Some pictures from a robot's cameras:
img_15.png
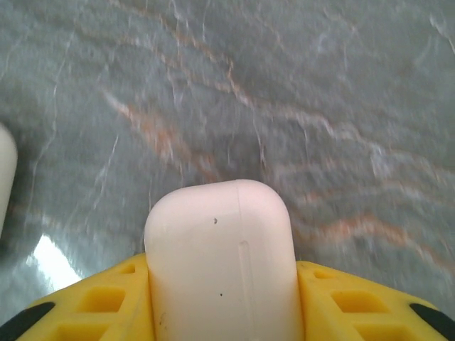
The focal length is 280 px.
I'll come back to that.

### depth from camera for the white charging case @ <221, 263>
3.0 in from the camera.

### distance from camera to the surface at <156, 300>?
2.7 in, roughly.

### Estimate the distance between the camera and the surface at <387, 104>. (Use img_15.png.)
Its depth is about 4.0 in.

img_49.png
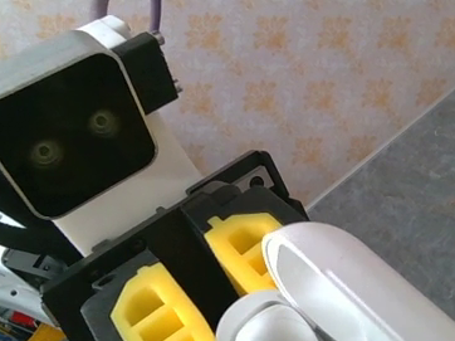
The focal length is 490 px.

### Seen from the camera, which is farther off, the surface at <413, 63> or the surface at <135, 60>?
The more distant is the surface at <413, 63>.

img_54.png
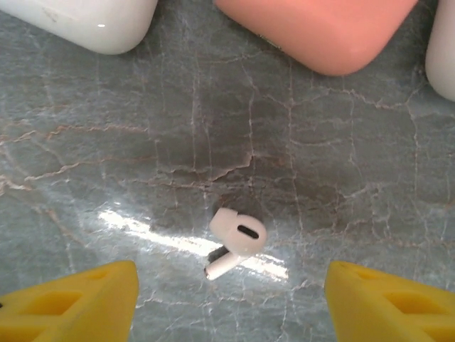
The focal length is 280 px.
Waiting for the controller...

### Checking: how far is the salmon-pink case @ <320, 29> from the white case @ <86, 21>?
About 2.7 in, straight-line.

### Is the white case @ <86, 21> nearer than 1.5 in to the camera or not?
no

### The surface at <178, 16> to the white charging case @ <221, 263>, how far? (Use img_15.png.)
Somewhere around 3.4 in.

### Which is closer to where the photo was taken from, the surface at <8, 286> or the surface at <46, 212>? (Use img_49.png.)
The surface at <46, 212> is the nearer one.

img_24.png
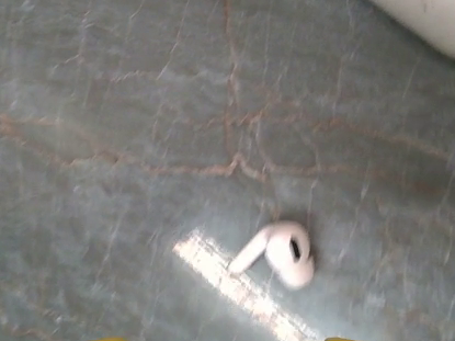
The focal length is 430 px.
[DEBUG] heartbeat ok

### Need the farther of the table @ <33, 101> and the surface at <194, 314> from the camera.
The table @ <33, 101>.

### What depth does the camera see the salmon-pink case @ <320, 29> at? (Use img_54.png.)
Roughly 3.0 in from the viewpoint.

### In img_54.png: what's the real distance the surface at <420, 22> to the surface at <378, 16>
Straight line: 1.1 in.

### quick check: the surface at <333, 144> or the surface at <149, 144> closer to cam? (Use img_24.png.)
Going with the surface at <333, 144>.

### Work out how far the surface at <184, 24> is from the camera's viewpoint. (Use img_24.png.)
Roughly 6.4 in from the viewpoint.

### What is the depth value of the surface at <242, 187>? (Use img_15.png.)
Roughly 3.3 in from the viewpoint.

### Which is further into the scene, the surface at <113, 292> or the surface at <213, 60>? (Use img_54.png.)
The surface at <213, 60> is deeper.

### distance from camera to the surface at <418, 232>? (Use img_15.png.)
Roughly 4.0 in from the viewpoint.

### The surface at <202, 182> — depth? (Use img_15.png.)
It's roughly 3.9 in from the lens.

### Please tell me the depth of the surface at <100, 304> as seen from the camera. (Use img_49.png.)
Approximately 5.5 in.

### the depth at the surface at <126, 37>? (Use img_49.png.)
The surface at <126, 37> sits about 6.8 in away.

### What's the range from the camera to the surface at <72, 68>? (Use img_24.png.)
Around 7.4 in.

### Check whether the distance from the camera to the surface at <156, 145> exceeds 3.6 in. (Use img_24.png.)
yes

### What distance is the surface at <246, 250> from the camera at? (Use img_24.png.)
6.1 in from the camera.

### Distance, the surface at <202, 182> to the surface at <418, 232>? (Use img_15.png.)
I'd say 3.2 in.

